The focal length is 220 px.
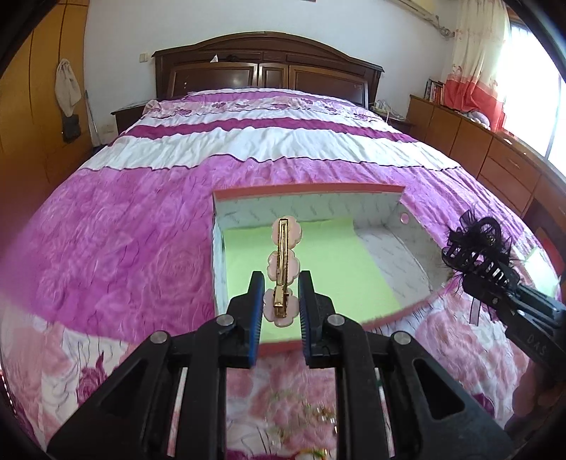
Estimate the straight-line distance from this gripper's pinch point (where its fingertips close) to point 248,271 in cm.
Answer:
13.2

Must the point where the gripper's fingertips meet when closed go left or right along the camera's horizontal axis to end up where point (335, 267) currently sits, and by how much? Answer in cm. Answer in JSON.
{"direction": "right", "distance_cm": 7.2}

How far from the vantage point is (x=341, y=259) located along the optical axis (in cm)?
27.9

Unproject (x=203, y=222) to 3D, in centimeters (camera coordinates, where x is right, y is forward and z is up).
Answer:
(-11.1, 30.5, 0.6)

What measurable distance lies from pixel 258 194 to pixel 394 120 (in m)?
1.92

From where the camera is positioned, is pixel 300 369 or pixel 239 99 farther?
pixel 239 99

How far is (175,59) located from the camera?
126.3 cm

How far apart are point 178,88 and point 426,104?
7.492ft

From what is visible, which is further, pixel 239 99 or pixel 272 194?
pixel 239 99

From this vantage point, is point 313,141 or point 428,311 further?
point 313,141

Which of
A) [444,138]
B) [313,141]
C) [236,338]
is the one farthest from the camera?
[444,138]

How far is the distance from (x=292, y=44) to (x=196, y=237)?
6.156ft

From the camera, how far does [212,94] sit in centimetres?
119.2

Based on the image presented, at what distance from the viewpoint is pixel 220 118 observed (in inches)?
33.41

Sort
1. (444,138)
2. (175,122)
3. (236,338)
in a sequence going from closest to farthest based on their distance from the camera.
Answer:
(236,338), (175,122), (444,138)

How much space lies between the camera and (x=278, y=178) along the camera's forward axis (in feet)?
1.38

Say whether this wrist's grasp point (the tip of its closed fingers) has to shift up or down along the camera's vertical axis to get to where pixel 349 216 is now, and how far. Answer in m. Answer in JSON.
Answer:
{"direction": "up", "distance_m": 0.049}

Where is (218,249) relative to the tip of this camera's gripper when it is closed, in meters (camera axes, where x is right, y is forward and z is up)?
(-0.069, 0.112, 0.008)

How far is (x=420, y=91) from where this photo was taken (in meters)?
1.67

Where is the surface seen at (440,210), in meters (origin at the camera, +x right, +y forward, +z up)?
(0.368, 0.396, 0.036)

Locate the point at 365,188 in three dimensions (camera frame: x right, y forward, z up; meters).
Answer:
(0.116, 0.273, 0.051)

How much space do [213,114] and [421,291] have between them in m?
1.06

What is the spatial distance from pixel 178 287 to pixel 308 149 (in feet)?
1.64

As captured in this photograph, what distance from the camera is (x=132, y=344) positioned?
0.525 ft

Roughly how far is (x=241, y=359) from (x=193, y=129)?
2.655 feet

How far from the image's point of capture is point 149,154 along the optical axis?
51.0 centimetres

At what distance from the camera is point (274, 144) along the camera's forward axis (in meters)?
0.58
